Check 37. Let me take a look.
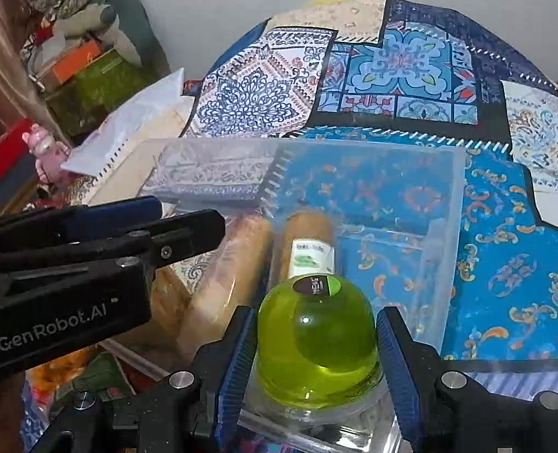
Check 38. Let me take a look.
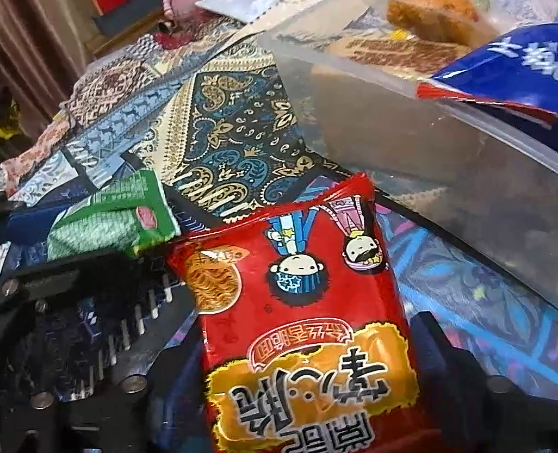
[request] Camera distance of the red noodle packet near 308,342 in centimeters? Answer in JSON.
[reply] {"result_cm": 9.6}
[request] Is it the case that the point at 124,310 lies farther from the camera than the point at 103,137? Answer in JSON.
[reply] {"result": false}
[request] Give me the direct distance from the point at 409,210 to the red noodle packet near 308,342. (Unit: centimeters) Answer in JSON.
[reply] {"result_cm": 8.2}
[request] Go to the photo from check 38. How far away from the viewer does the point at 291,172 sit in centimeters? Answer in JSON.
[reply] {"result_cm": 17.3}
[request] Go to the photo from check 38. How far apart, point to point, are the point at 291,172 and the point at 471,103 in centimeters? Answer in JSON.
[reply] {"result_cm": 10.4}
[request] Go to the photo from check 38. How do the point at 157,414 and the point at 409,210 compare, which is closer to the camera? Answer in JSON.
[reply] {"result": "point at 157,414"}
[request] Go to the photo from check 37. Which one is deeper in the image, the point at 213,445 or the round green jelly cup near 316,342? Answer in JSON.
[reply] {"result": "round green jelly cup near 316,342"}
